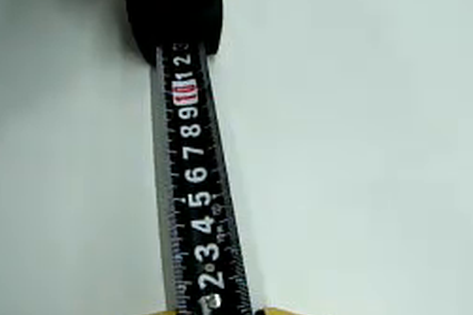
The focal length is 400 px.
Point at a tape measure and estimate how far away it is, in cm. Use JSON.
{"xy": [213, 310], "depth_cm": 11.4}
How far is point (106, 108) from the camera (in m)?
0.17
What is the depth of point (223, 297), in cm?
11.7
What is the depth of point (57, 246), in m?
0.14
